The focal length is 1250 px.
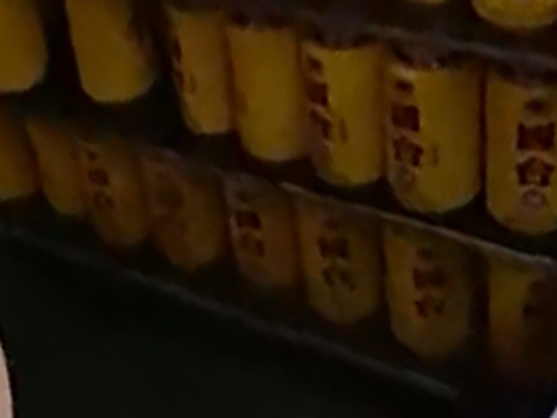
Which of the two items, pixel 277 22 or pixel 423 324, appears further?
pixel 423 324

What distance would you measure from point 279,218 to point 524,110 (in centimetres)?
35.0

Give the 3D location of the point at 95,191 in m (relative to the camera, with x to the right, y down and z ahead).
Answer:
(-0.214, -0.021, 1.456)

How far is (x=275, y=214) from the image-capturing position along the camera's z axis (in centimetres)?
130.2

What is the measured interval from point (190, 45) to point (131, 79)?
0.400 ft

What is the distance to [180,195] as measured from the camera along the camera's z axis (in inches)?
54.19

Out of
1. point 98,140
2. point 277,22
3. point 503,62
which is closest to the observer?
point 503,62

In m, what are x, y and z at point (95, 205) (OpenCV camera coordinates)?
(-0.218, -0.004, 1.483)

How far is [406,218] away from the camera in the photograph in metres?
1.18

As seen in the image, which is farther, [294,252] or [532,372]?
[294,252]

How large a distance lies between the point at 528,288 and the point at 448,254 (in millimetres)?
82

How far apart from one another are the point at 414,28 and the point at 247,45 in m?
0.19

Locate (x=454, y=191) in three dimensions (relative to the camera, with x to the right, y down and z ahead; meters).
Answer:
(0.158, -0.016, 1.120)

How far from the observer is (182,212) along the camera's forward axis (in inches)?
54.84

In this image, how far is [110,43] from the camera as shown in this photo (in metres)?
1.32

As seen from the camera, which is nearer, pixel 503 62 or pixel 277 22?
pixel 503 62

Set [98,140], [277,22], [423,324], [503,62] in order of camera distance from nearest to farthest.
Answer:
[503,62], [277,22], [423,324], [98,140]

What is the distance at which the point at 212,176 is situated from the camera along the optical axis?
52.06 inches

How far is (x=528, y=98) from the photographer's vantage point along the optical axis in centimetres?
102.5

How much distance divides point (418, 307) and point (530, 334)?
0.406ft

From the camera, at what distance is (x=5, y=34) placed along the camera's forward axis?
1416 millimetres

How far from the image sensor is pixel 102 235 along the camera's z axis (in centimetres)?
151.8

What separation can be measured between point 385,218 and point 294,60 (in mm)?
178
